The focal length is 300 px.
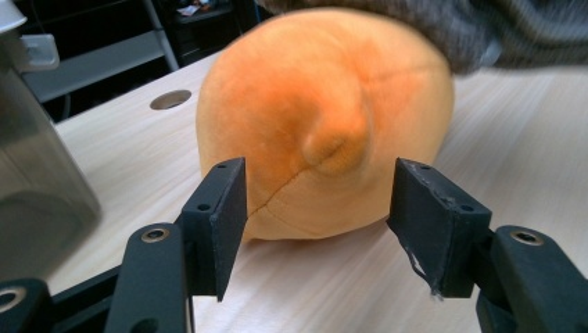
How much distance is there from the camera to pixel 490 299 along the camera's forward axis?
6.4 centimetres

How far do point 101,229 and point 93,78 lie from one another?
1.875m

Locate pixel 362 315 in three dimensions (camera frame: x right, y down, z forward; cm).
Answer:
(3.1, 6.8, 13.6)

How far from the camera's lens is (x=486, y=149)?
21.1cm

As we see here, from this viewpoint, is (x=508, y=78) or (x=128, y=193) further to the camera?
(x=508, y=78)

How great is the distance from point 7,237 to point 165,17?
6.630ft

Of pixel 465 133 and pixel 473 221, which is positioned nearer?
pixel 473 221

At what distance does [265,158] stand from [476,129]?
0.200 metres

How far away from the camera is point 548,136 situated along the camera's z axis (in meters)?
0.212

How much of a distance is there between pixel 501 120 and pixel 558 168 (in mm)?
61

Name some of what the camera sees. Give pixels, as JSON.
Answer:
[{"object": "small stitched nub", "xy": [333, 143]}]

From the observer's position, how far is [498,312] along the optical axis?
62 mm

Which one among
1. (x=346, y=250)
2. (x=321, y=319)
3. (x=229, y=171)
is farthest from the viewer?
(x=346, y=250)

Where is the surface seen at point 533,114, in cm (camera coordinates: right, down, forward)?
(18.8, -4.1, 23.4)

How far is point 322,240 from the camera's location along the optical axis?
171mm

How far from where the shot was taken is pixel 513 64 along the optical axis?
0.539 ft

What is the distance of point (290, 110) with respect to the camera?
0.090 m

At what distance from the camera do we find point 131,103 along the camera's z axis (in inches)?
14.57
